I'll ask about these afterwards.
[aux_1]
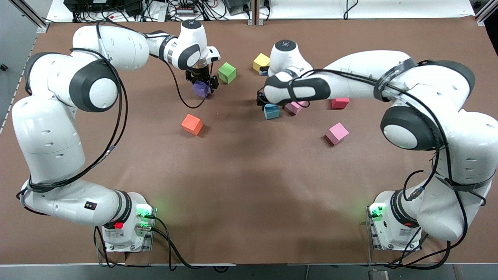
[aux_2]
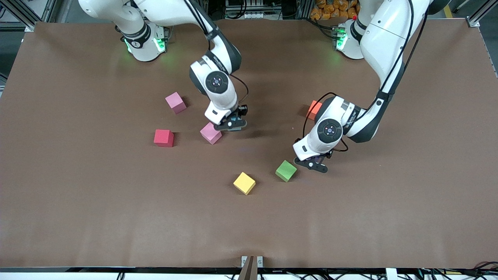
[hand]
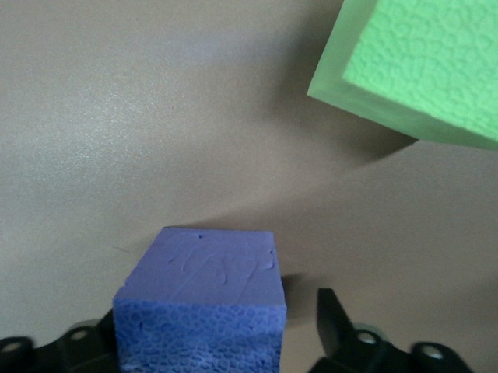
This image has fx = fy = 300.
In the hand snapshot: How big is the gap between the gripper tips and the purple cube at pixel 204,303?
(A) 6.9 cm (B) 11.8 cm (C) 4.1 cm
(A) 6.9 cm
